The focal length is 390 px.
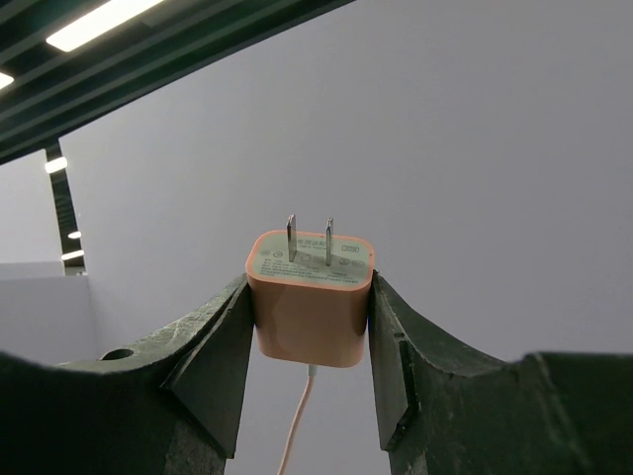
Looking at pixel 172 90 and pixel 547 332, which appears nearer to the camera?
pixel 547 332

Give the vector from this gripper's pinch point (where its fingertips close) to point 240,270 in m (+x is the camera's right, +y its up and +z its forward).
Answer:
(-0.136, -0.041, 0.509)

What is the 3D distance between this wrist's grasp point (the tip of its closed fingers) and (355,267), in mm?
29

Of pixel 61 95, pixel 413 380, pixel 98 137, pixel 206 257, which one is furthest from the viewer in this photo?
pixel 61 95

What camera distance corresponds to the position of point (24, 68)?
8.200 ft

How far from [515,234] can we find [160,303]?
24.33 inches

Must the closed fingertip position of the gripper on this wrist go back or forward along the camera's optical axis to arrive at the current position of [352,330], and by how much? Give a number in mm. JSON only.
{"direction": "back", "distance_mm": 20}

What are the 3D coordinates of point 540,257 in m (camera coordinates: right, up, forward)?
(0.262, -0.027, 0.468)

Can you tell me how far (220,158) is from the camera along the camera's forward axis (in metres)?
0.669

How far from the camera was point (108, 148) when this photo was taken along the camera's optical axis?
0.791 meters

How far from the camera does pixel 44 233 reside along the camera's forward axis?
2.948ft

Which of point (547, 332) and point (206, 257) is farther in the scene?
point (206, 257)

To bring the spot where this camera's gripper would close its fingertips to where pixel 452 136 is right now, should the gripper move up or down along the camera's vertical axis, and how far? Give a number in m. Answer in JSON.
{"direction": "up", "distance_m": 0.148}

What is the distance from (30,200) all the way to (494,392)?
3.752 feet

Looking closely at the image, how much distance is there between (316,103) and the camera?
0.588 m

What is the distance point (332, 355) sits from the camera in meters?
0.139

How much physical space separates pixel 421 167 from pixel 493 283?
0.579 ft

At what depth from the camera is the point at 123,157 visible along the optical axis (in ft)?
2.533

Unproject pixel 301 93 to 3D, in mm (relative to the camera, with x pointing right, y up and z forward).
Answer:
(-36, 219, 599)

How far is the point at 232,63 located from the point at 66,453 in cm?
69.5

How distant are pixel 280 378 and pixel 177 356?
1.939 ft

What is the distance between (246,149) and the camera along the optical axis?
0.645 m

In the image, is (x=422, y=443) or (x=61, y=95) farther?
(x=61, y=95)

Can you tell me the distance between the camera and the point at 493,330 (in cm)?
50.0

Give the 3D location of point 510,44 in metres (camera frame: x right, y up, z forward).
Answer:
(0.231, 0.238, 0.477)

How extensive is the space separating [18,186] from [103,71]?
191.4 centimetres

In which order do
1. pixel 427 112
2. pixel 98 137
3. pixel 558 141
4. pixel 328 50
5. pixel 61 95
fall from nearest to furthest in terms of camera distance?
pixel 558 141 < pixel 427 112 < pixel 328 50 < pixel 98 137 < pixel 61 95
